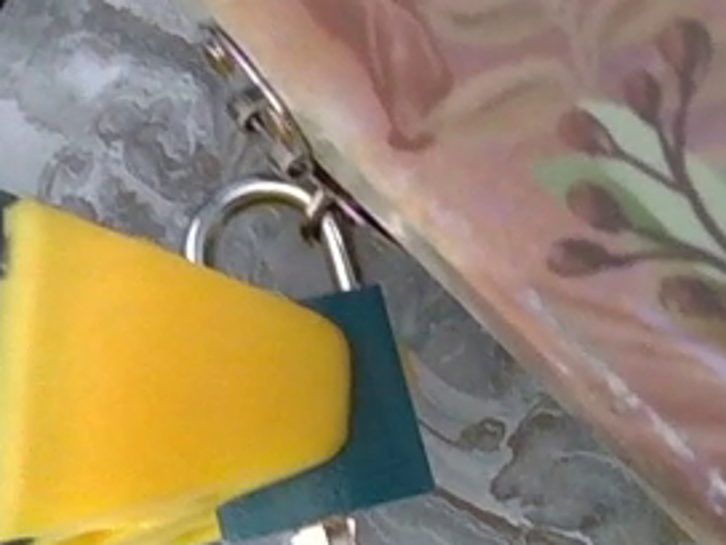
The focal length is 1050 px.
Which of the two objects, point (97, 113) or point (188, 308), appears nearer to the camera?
point (188, 308)

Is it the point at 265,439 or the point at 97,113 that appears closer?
the point at 265,439

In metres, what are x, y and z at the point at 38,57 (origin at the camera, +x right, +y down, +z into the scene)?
(-0.116, -0.077, 0.368)

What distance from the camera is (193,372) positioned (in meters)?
0.105

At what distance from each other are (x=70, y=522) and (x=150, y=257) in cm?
2.8

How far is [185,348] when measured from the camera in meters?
0.105

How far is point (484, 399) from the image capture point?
20.3 centimetres

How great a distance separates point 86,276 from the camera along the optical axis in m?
0.103

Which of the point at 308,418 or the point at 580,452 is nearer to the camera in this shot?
the point at 308,418

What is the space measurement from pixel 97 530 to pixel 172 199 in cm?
18.7

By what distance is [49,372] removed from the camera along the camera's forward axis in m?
0.100

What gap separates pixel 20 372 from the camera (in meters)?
0.099

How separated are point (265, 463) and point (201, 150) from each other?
192 mm

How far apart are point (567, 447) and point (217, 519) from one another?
0.088 metres

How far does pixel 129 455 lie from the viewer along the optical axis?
10.0 cm

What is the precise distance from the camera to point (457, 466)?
202 millimetres

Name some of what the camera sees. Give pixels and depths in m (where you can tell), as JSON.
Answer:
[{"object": "pouch", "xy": [676, 84]}, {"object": "padlock", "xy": [375, 434], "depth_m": 0.114}]

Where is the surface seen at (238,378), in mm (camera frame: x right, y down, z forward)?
(-13, 11, 107)
